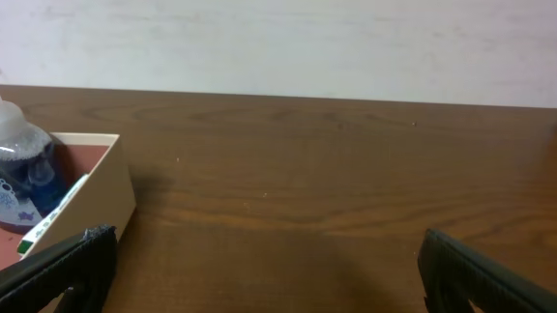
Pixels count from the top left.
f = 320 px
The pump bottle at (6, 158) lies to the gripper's left.
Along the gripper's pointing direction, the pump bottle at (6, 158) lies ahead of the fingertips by 5.9 inches.
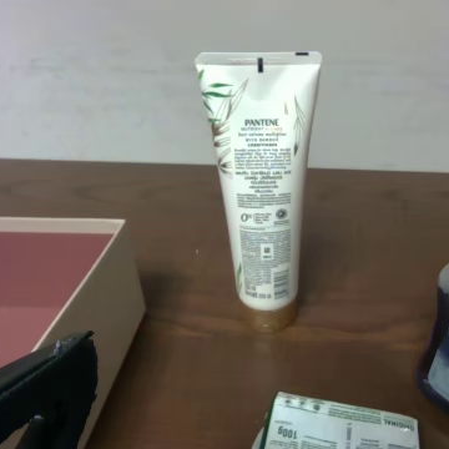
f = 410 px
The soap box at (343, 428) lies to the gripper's right.
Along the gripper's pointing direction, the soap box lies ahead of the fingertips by 3.4 inches.
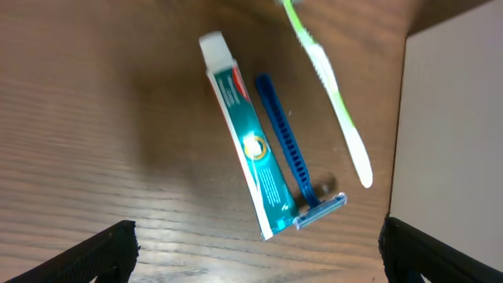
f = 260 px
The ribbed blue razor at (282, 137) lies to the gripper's right.
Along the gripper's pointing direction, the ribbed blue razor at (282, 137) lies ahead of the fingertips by 3.8 inches.
